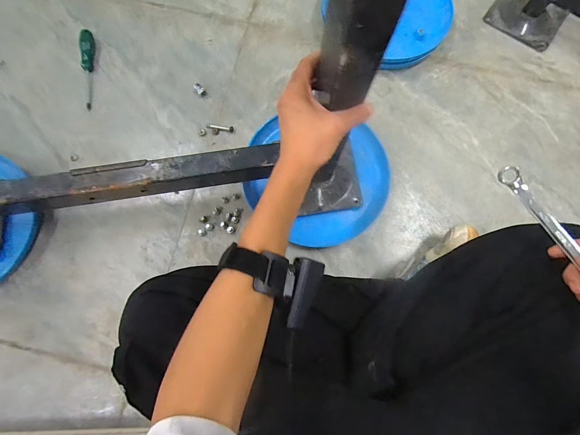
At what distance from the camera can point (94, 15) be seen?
0.72 metres

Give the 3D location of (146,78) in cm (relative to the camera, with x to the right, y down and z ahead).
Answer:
(-33.3, -32.3, 67.1)

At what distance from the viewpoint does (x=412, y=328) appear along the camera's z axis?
1.322 feet

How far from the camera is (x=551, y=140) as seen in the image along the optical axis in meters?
0.63

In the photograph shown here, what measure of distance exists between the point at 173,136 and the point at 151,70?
0.18m

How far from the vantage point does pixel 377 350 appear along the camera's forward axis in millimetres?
399

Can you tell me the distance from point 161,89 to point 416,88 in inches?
23.07

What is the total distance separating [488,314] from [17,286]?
80.4 centimetres

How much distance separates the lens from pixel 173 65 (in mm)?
678

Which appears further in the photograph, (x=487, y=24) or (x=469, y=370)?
(x=487, y=24)

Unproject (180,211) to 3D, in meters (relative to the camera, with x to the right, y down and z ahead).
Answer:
(-0.226, -0.012, 0.595)

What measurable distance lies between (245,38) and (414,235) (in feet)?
1.96

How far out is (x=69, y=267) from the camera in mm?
554

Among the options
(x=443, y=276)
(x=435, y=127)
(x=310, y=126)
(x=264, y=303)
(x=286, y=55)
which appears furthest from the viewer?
(x=286, y=55)

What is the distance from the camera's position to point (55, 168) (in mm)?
604

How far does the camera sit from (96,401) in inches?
19.86

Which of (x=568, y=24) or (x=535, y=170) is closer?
(x=535, y=170)

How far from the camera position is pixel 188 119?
652 mm

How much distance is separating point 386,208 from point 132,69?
0.66 m

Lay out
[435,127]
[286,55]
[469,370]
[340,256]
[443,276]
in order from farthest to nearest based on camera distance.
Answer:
[286,55] → [435,127] → [340,256] → [443,276] → [469,370]

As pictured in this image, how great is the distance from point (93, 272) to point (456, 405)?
627 mm

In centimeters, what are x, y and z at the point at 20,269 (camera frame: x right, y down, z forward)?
(-51.8, 10.0, 55.5)

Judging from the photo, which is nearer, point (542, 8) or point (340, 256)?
point (340, 256)
